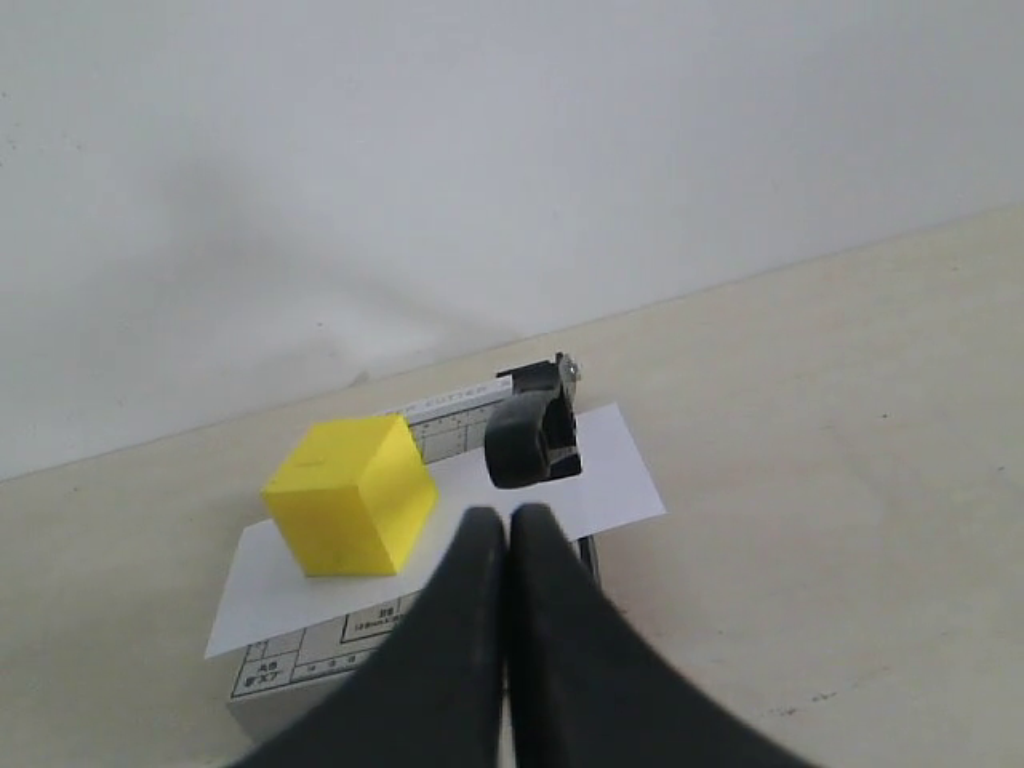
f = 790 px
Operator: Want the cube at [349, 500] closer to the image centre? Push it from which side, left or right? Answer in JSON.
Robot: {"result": "left"}
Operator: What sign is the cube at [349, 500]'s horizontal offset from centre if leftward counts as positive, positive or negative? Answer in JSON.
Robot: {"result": "positive"}
